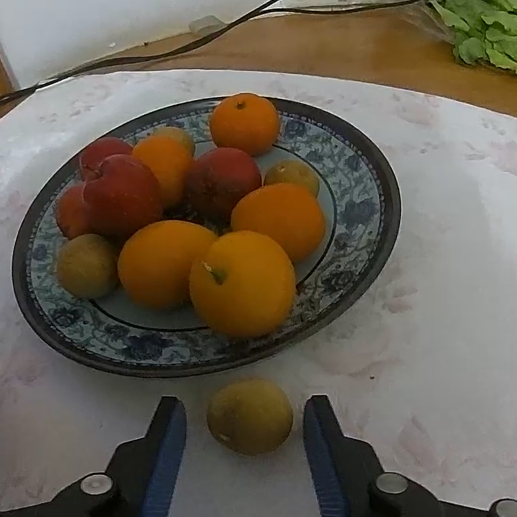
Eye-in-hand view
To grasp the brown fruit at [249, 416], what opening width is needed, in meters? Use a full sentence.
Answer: The estimated width of the brown fruit at [249, 416] is 0.026 m.
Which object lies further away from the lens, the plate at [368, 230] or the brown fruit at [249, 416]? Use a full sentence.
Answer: When the plate at [368, 230] and the brown fruit at [249, 416] are compared by camera distance, the farther is the plate.
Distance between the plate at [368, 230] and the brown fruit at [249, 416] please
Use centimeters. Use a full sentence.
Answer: The distance separating the plate at [368, 230] and the brown fruit at [249, 416] is roughly 8.8 cm.
